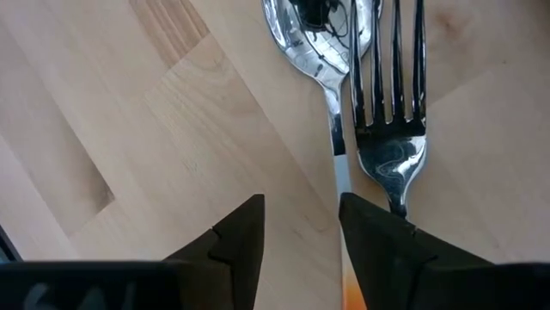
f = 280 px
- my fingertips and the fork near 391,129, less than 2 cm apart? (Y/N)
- N
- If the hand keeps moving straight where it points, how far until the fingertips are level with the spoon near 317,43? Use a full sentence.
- Projected onto the approach axis, the distance from the fingertips to the spoon near 317,43 comes to 1.4 cm.
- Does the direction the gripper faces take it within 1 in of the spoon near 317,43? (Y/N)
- N
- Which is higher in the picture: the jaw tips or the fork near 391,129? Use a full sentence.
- In the picture, the fork near 391,129 appears higher than the jaw tips.
